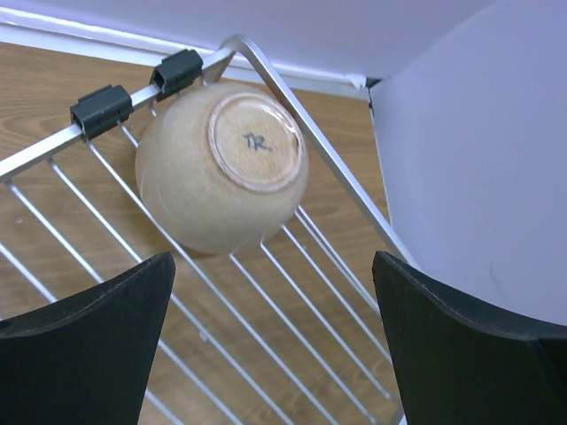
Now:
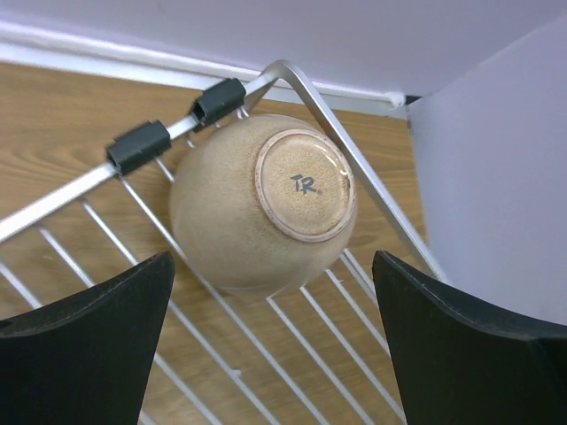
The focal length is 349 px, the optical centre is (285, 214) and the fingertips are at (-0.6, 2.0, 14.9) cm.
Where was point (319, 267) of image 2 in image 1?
[273, 218]
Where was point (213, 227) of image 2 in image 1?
[173, 181]
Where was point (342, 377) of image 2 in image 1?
[308, 336]
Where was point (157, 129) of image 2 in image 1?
[118, 93]
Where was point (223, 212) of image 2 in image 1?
[182, 166]
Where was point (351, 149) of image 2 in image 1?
[307, 121]
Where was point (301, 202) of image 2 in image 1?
[253, 157]
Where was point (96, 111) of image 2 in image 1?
[64, 86]
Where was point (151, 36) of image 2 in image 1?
[116, 17]
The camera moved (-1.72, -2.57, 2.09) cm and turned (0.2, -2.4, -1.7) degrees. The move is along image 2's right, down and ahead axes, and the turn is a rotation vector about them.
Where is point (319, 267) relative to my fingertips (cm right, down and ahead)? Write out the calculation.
Match in image 1: (273, 218)
Lens distortion: small
Corrected for the turn = (273, 218) rotated by (-0.2, 2.4, 1.7) degrees = (287, 219)
Shift in y = 219 - 267 = -48 px
Pixels from centre = 219 - 214 = 5 px
Depth = (focal length * move down - pixels from centre * move ahead) / shift = (349 * (-2.57) - 5 * 2.09) / (-48) = (-896.93 - 10.45) / (-48) = -907.38 / (-48) = 18.9 cm
Right of the camera = (x - centre x) * depth / focal length = (319 - 285) * 18.9 / 349 = 1.8 cm
Down from the camera = (y - centre y) * depth / focal length = (267 - 214) * 18.9 / 349 = 2.9 cm
From the fingertips = (right, down, depth) - fingertips = (1.8, 2.9, 18.9) - (-0.6, 2.0, 14.9) = (2.4, 0.9, 4.0) cm
Between the fingers? no
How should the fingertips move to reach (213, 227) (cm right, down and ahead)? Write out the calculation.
Match in image 1: (173, 181)
Lens distortion: small
Corrected for the turn = (173, 181) rotated by (-0.2, 2.4, 1.7) degrees = (190, 180)
Shift in y = 180 - 227 = -47 px
Pixels from centre = 180 - 214 = -34 px
Depth = (focal length * move down - pixels from centre * move ahead) / shift = (349 * (-2.57) - (-34) * 2.09) / (-47) = (-896.93 - (-71.06)) / (-47) = -825.87 / (-47) = 17.6 cm
Right of the camera = (x - centre x) * depth / focal length = (213 - 285) * 17.6 / 349 = -3.6 cm
Down from the camera = (y - centre y) * depth / focal length = (227 - 214) * 17.6 / 349 = 0.7 cm
From the fingertips = (right, down, depth) - fingertips = (-3.6, 0.7, 17.6) - (-0.6, 2.0, 14.9) = (-3.0, -1.3, 2.7) cm
Between the fingers? no
